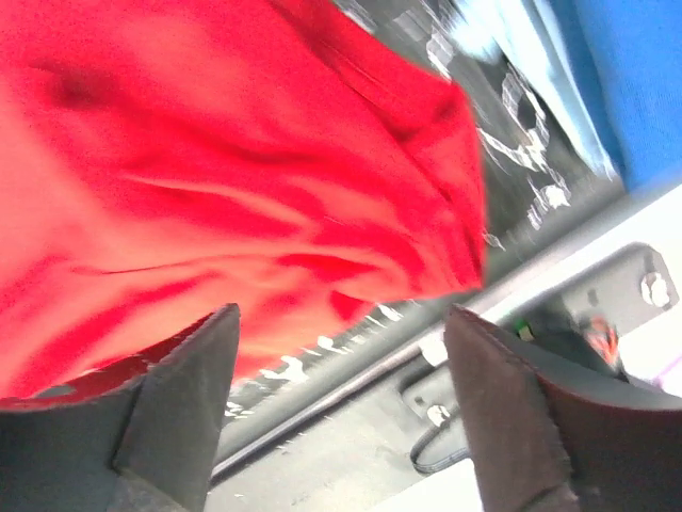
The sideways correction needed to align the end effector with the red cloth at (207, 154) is 72 mm left.
